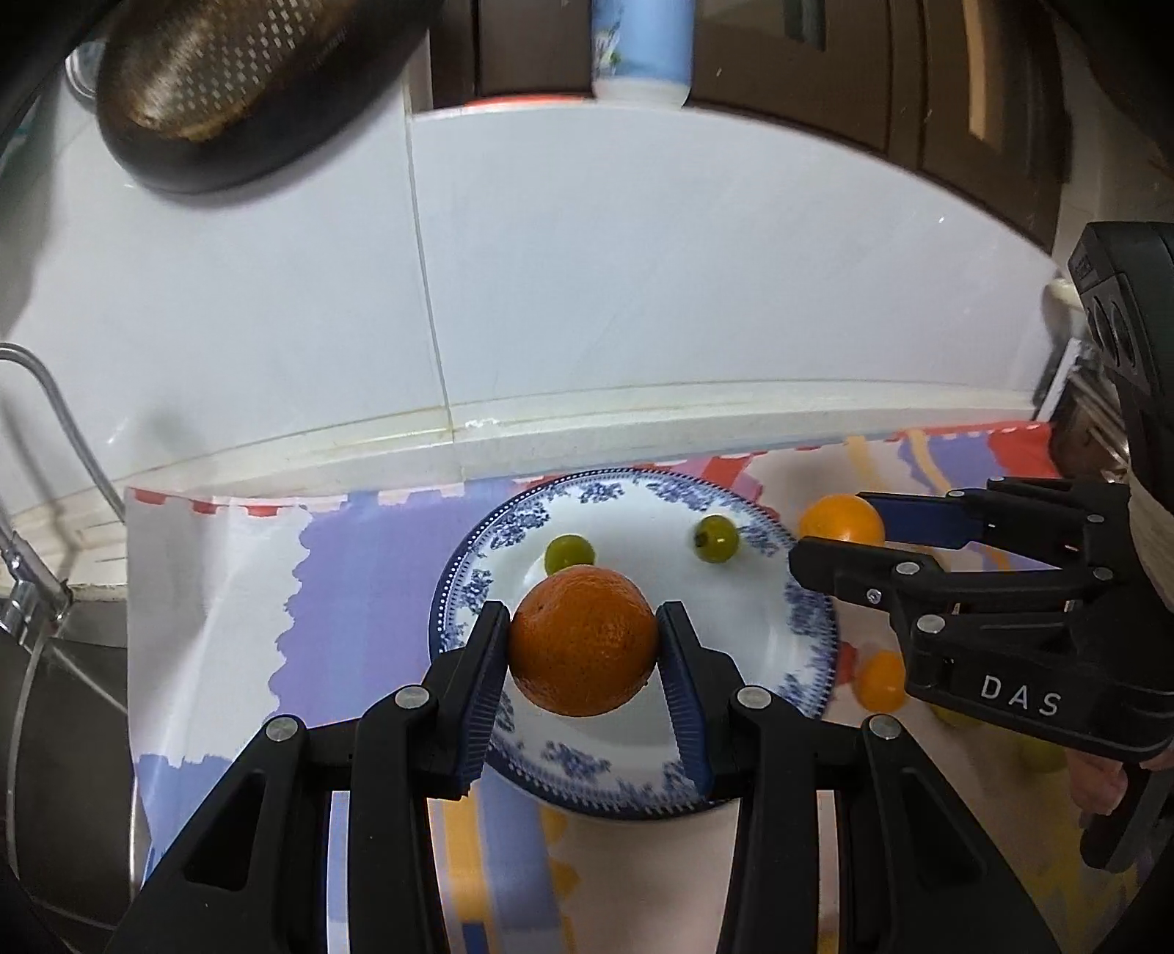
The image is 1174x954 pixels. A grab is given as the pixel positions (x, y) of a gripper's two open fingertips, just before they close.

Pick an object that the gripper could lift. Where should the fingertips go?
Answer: [[683, 578], [740, 520]]

